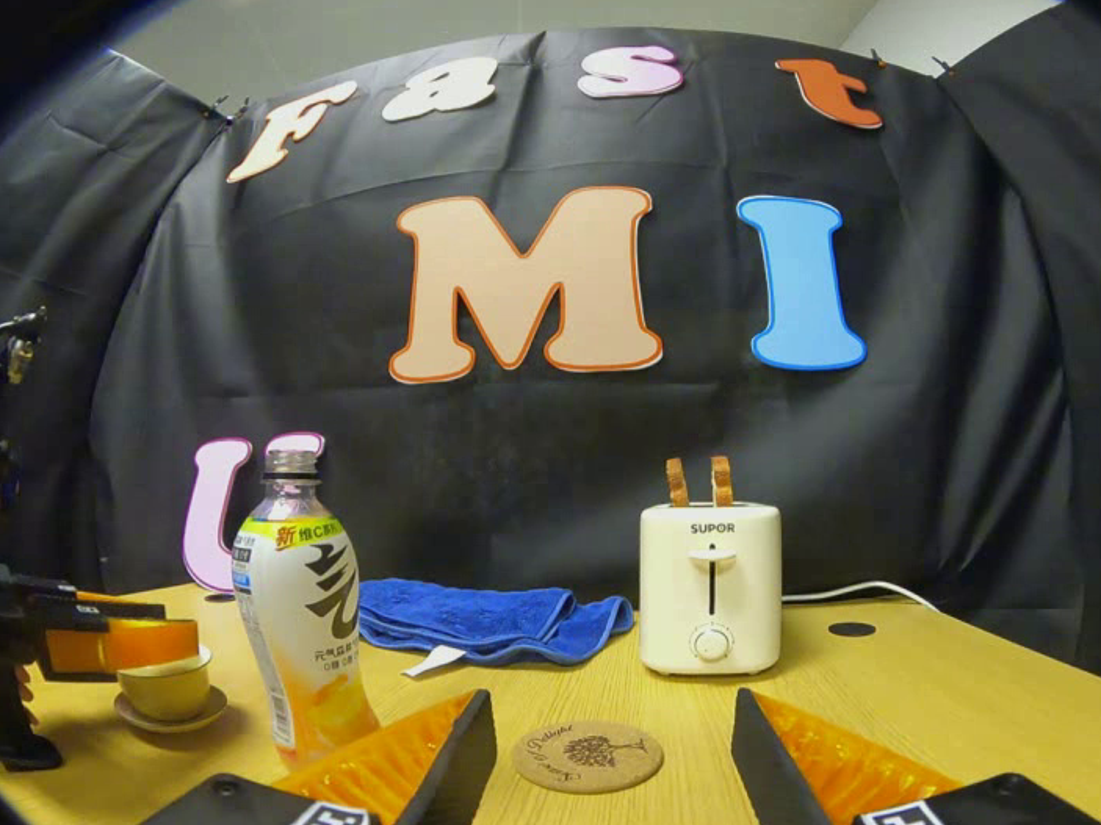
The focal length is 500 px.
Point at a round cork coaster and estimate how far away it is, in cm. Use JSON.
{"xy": [578, 755], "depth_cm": 30.3}
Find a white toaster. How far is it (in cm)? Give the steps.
Position in the image: (710, 547)
Opposite edges: (639, 588), (780, 588)
Span in the image = 780 - 639 = 141 px
Physical span ≈ 13.2 cm
Distance = focal length × physical span / span in the image = 500 × 13.2 / 141 = 46.8 cm
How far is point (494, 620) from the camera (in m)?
0.599
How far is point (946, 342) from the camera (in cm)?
66.2
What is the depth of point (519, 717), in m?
0.373
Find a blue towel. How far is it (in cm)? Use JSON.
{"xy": [417, 617], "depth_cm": 58.8}
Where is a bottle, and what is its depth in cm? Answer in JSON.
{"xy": [292, 547], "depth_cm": 20.0}
